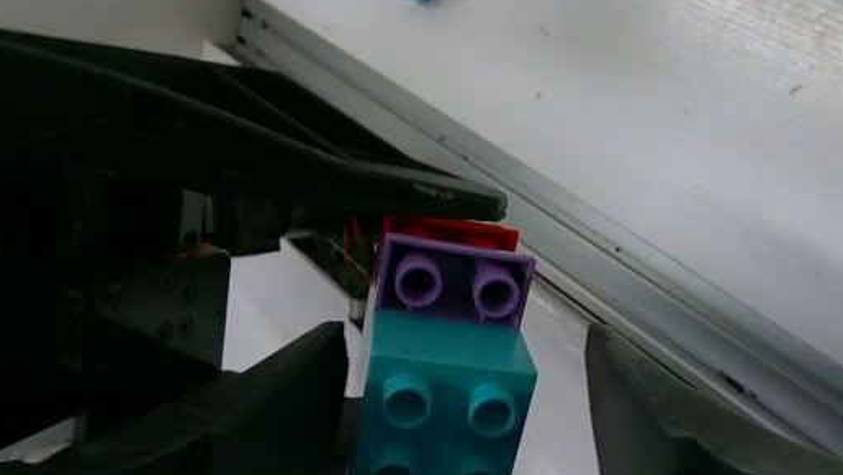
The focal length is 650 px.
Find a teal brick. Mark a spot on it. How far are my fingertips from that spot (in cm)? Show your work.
Where the fingertips would meet: at (463, 337), depth ≈ 14.9 cm
Teal brick: at (444, 415), depth ≈ 11.8 cm
Forward = object depth - fingertip depth = 11.8 - 14.9 = -3.1 cm
Right of the fingertips ≈ -0.2 cm
Down from the fingertips ≈ 1.1 cm
Straight-line distance = sqrt(forward^2 + right^2 + down^2) = sqrt((-3.1)^2 + (-0.2)^2 + 1.1^2) = 3.3 cm
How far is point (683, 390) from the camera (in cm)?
10.1
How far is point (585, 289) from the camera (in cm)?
42.3
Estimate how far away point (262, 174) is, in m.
0.130
